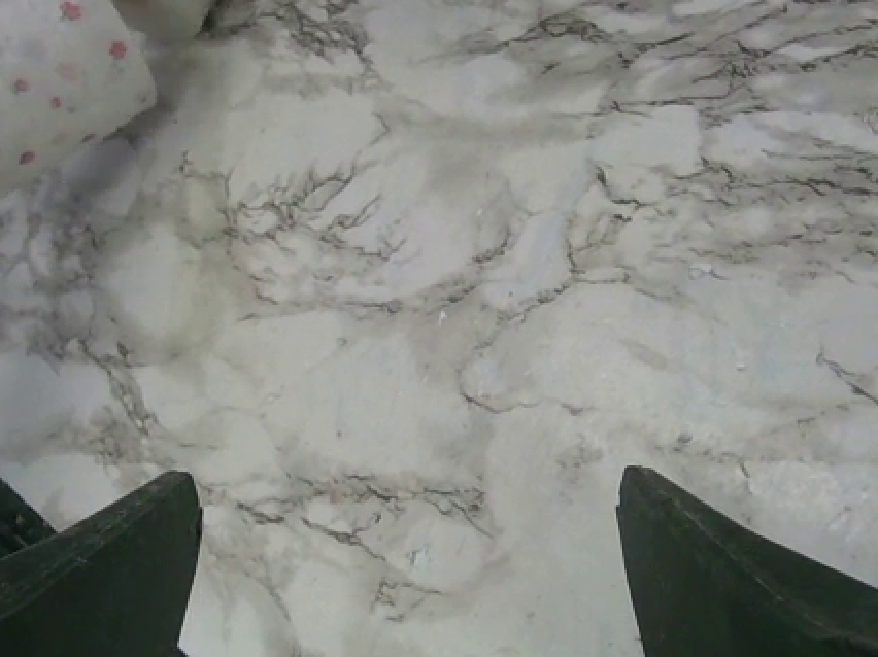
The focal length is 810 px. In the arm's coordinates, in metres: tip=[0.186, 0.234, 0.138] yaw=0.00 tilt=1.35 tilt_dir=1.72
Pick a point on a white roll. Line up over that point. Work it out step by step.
White roll: at (31, 71)
Going straight down, the gripper lands at: (651, 592)
Offset right in the image: about -0.268 m
Offset up in the image: about 0.287 m
Image right, in the arm's axes = (cos(yaw), sin(yaw)) = (cos(0.00), sin(0.00)) = (1.000, 0.000)
Image up, in the arm's axes = (-sin(yaw), cos(yaw)) = (0.000, 1.000)
Move = offset right * image right + offset up * image up = -0.268 * (1.000, 0.000) + 0.287 * (0.000, 1.000) = (-0.268, 0.287) m
Target = tip + move = (0.186, 0.234) + (-0.268, 0.287) = (-0.082, 0.521) m
Distance to move = sqrt((-0.268)^2 + 0.287^2) = 0.393 m
Lined up before the move (within 0.02 m)? 0.393 >= 0.02, so no
